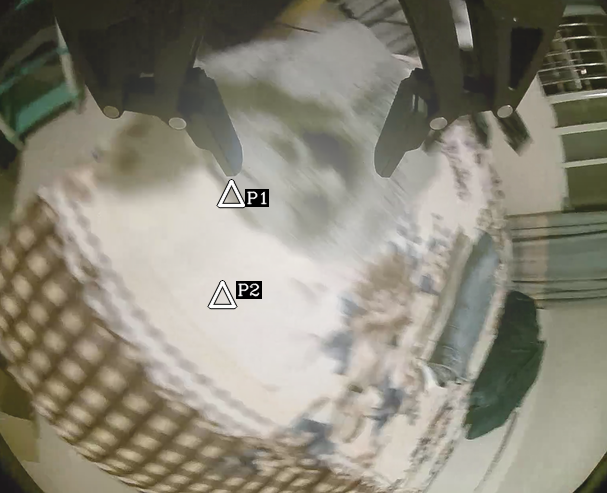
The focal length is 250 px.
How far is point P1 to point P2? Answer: 97mm
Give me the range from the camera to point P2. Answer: 221mm
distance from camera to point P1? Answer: 233mm
